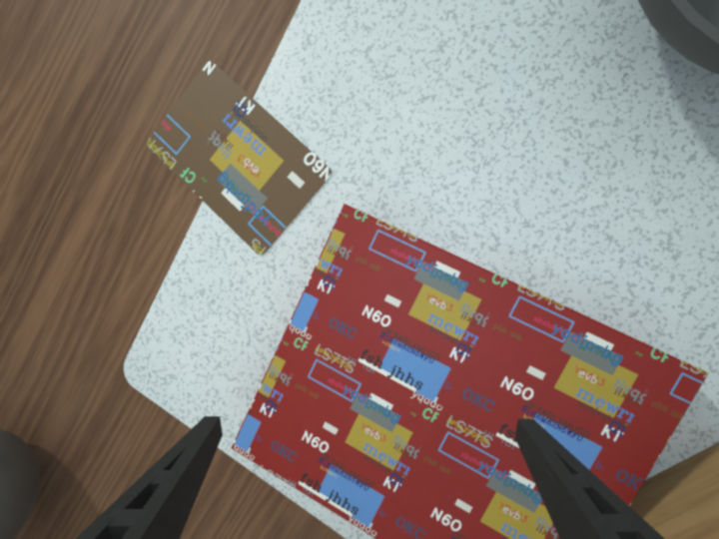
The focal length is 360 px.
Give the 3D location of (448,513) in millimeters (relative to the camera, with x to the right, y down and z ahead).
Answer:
(34, 93, 137)

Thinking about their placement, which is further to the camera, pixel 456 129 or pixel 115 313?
pixel 115 313

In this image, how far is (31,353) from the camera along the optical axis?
0.658 ft

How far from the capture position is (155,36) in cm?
18.3

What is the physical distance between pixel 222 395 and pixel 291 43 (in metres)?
0.17

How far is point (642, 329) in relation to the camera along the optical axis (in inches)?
5.69

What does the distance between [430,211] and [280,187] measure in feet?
0.23

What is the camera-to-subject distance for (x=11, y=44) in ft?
0.66

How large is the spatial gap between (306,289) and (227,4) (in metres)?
0.15

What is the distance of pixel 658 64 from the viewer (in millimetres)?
142

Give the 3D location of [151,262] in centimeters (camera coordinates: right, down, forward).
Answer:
(-10.8, -0.4, 18.6)

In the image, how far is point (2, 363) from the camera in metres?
0.20

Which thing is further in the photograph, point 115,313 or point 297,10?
point 115,313

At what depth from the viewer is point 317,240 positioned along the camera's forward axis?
169 millimetres

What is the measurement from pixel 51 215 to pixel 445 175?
0.691ft

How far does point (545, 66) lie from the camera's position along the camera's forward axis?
14.9 cm
